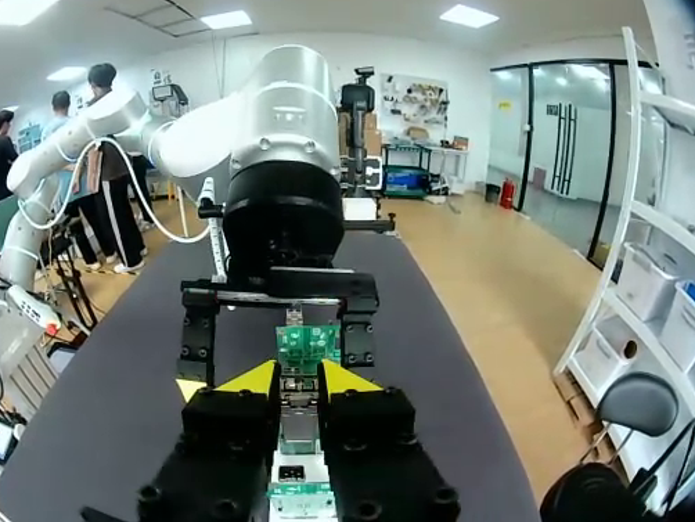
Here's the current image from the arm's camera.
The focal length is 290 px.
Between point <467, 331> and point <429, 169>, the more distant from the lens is point <429, 169>.
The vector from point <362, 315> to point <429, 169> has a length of 4.29 m.
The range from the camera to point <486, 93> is 3.71 m.
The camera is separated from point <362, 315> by 0.20 m.
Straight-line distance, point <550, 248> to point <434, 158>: 2.17 m.
